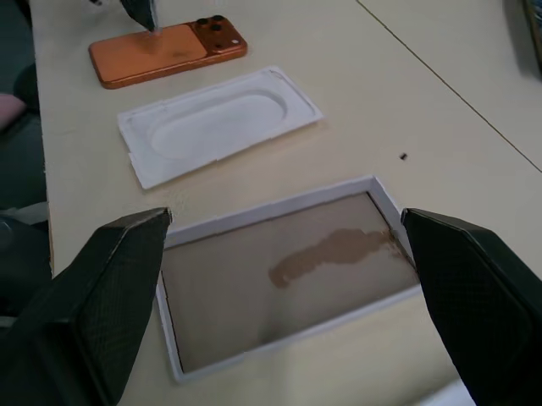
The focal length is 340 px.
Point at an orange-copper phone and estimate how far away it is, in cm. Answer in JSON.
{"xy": [168, 58], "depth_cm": 34.7}
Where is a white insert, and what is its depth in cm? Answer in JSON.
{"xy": [179, 134], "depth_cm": 30.7}
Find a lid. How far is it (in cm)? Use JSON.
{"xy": [483, 293], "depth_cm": 6.5}
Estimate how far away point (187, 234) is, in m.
0.243
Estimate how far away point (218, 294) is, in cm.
22.0
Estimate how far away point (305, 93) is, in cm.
34.4
